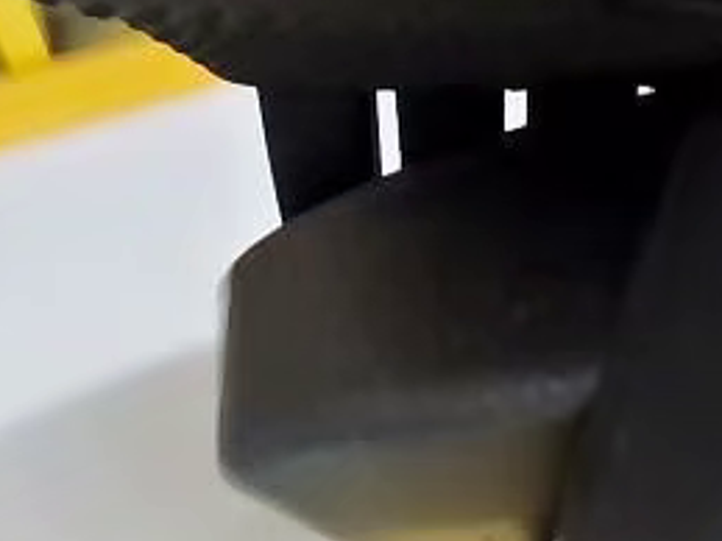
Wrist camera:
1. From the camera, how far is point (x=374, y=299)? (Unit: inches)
3.5 in
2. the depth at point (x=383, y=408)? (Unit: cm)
8.2 cm
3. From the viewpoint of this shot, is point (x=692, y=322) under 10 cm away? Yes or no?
yes
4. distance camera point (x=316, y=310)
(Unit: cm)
9.2 cm
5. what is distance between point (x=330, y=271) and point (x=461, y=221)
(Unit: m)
0.016 m
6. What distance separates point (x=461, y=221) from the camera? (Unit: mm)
87 mm
